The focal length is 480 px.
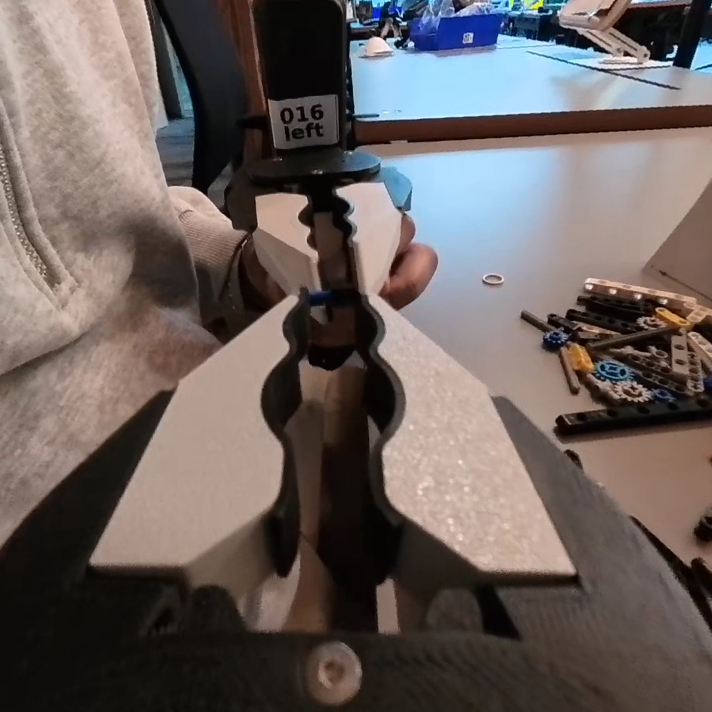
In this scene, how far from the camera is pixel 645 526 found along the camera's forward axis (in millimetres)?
214

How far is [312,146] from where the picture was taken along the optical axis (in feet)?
0.923

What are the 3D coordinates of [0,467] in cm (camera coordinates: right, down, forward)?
(-10.6, 3.3, 13.9)

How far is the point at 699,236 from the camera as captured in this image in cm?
36.2

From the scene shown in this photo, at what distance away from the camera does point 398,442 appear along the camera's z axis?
0.084m

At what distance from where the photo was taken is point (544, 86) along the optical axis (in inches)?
39.10

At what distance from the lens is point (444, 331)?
1.109 ft

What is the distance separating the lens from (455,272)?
0.408 m

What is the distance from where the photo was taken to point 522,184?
0.585 m

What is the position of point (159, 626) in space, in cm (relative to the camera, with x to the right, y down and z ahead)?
(-2.5, 3.3, 6.0)

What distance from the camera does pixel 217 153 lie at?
111.8cm

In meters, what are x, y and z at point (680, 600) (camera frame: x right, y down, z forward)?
(0.041, 0.031, 0.064)
